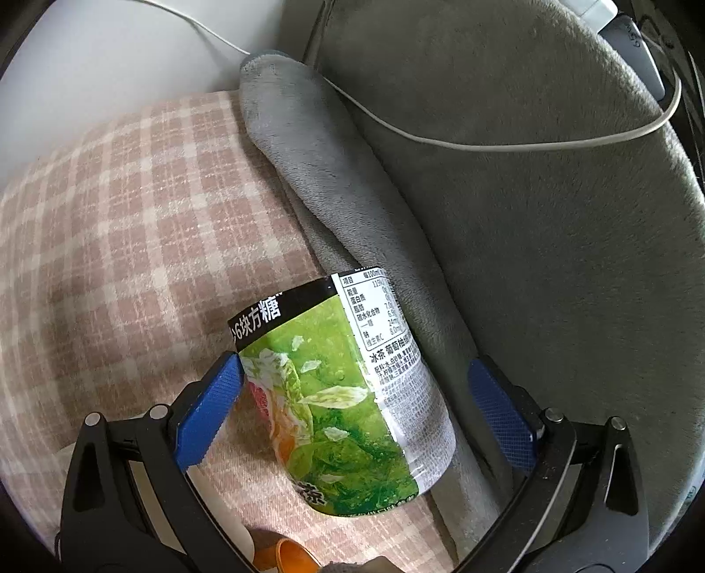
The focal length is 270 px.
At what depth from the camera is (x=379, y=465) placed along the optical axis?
0.075m

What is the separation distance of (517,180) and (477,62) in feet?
0.183

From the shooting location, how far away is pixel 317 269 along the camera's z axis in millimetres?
157

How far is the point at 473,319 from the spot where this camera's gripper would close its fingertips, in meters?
0.065

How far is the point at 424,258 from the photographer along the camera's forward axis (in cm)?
14.1

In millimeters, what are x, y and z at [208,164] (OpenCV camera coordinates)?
(-96, -75, 149)

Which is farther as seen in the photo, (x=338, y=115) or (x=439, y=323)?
(x=338, y=115)

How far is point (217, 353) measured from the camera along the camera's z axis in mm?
123

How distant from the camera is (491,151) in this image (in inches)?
3.79

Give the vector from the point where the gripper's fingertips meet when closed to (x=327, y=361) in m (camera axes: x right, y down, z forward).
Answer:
(-0.009, -0.011, -0.048)

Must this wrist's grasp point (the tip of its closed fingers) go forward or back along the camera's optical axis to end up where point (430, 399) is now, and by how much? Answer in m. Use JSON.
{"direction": "back", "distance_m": 0.035}

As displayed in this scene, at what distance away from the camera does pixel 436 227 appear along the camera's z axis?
140 mm

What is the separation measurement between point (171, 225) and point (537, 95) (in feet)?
0.624

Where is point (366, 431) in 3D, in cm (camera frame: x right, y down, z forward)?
(0.4, 4.9, 7.8)

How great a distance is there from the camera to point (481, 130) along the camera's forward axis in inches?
3.78

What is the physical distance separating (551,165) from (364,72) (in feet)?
0.423

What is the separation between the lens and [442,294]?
0.136 meters

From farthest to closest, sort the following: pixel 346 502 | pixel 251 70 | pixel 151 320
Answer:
pixel 251 70, pixel 151 320, pixel 346 502

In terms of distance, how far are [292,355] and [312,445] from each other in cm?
3.3

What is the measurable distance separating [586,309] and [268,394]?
125mm

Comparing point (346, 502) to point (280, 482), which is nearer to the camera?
point (346, 502)

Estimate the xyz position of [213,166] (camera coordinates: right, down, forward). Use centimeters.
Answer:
(-9.2, -7.3, 15.0)

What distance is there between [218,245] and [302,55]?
182mm

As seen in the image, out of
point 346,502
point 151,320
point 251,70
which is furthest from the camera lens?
point 251,70

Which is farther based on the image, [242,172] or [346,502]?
[242,172]

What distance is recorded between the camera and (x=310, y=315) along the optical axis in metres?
0.083

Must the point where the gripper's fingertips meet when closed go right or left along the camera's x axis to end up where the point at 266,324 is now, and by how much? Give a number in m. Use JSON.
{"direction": "left", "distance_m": 0.029}
